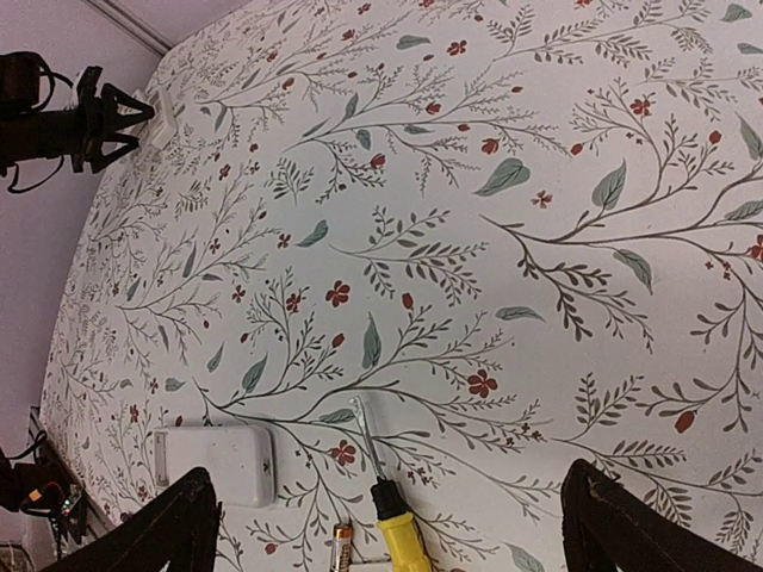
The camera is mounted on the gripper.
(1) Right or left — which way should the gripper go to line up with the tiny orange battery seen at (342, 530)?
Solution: Left
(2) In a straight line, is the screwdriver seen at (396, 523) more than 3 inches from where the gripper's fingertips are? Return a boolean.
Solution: True
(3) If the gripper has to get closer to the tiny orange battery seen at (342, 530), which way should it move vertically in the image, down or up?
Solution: Down
